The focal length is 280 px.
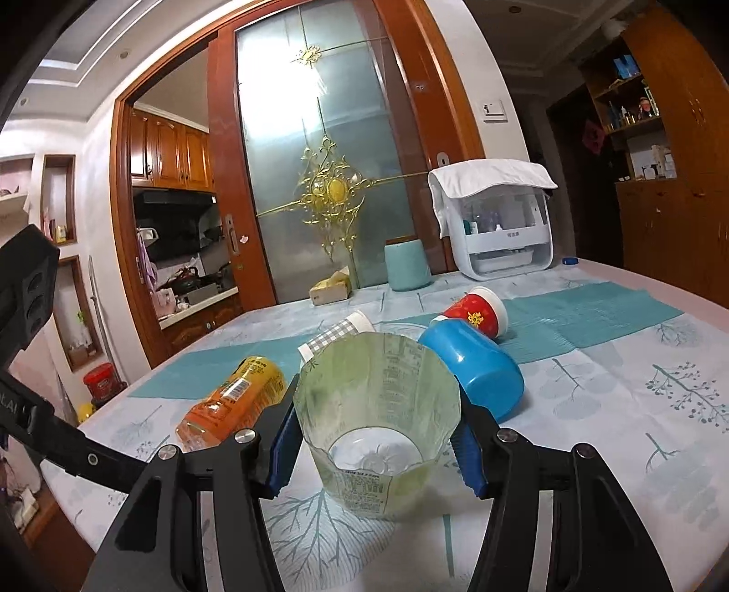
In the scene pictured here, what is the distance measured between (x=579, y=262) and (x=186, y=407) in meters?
0.979

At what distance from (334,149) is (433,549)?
1.018 m

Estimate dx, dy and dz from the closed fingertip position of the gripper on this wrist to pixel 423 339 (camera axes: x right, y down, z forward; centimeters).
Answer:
(4.5, -1.1, 14.5)

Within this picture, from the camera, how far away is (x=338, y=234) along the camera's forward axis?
91.6cm

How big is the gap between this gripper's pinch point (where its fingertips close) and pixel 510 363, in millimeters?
121

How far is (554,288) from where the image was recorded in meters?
0.489

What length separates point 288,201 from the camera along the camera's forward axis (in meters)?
0.897

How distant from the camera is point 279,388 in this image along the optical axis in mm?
286

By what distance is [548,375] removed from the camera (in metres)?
0.243

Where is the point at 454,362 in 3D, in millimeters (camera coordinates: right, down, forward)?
(62, 40, 217)

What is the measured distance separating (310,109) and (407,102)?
34.6 cm

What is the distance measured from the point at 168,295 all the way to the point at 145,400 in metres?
1.354

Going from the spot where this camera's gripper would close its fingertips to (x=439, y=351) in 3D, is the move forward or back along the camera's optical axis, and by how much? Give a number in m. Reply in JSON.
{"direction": "forward", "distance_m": 0.112}

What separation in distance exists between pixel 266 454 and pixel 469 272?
2.236 feet

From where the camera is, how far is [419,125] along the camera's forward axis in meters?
0.767

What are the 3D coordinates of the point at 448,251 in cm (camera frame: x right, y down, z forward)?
(23.5, -20.4, 89.3)

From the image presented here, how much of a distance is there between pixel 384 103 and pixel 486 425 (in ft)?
3.361

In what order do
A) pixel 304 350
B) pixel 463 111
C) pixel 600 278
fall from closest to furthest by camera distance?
pixel 304 350 < pixel 600 278 < pixel 463 111

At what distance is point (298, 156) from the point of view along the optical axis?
0.848 m

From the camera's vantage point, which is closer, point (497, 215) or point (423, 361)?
point (423, 361)

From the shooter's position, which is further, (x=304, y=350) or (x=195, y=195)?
(x=195, y=195)

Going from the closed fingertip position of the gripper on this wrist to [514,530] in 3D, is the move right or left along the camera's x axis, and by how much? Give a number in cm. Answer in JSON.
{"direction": "right", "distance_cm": 3.1}

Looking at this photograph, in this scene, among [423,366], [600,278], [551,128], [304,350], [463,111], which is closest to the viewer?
[423,366]

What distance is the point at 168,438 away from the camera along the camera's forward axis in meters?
0.249

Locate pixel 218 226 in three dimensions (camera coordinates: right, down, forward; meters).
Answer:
(-1.512, -0.823, 2.257)

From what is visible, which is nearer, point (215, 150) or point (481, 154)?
point (481, 154)

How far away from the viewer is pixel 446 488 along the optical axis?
0.510 feet
